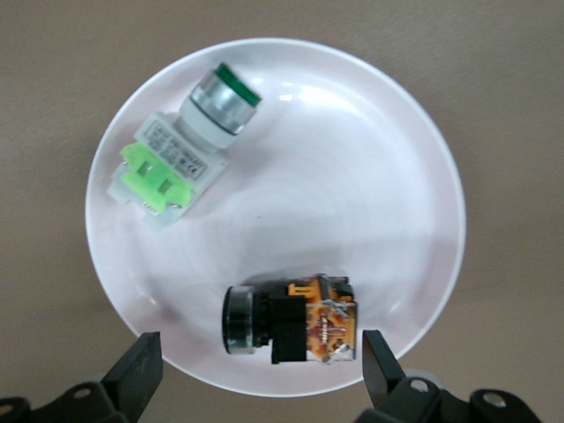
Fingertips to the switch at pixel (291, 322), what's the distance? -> 16mm
